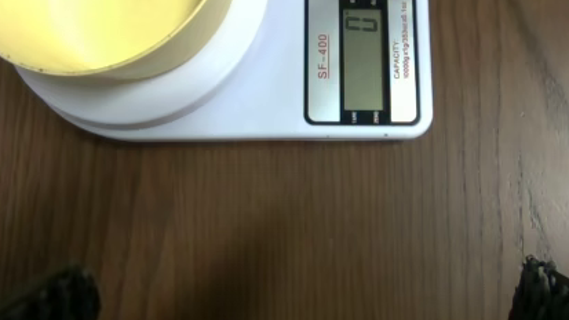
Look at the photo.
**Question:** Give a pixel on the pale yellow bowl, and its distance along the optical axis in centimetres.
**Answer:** column 201, row 10, 17 centimeters

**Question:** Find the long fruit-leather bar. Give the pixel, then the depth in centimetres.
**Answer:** I don't see any long fruit-leather bar in this image.

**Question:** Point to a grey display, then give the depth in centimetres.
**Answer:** column 367, row 50, 22 centimeters

